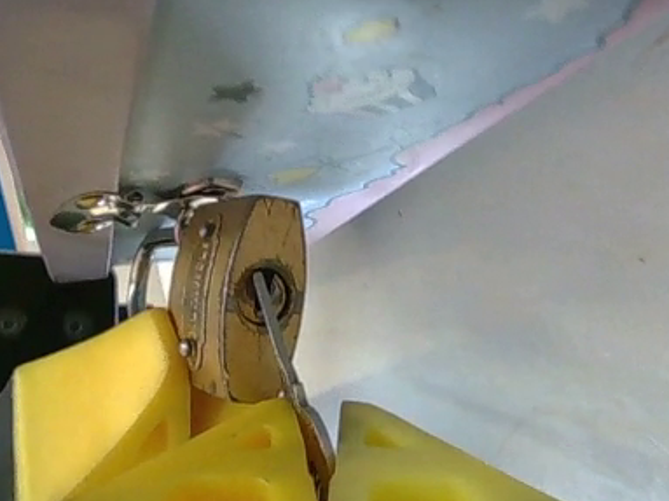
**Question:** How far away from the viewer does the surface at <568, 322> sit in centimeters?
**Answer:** around 14.3cm

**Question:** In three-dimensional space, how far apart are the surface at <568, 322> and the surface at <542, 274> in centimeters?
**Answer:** around 1.1cm

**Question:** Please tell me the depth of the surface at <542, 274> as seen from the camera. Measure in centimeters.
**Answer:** around 14.6cm

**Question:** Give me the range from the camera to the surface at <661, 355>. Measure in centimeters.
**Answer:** around 12.3cm

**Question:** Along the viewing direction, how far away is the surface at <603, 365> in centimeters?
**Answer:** around 13.7cm

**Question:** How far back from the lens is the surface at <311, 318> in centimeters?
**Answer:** around 29.1cm

